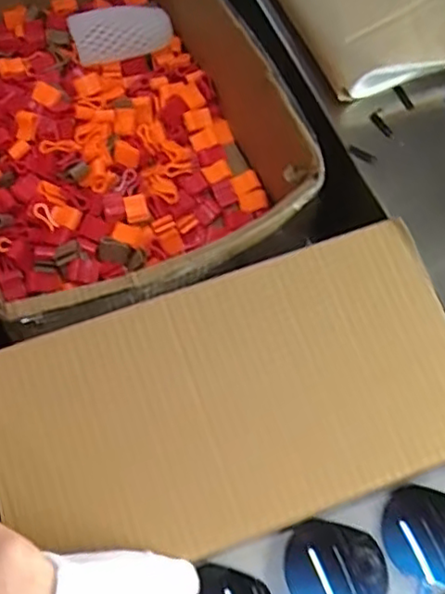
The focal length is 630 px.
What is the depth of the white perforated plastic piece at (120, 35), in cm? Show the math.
Endpoints: (73, 41), (172, 23)
Physical size: about 10.6 cm
Size in the image = sqrt((172 - 73)^2 + (41 - 23)^2) = 101 px
Distance = focal length * physical size / size in the image = 630 * 10.6 / 101 = 66.1 cm
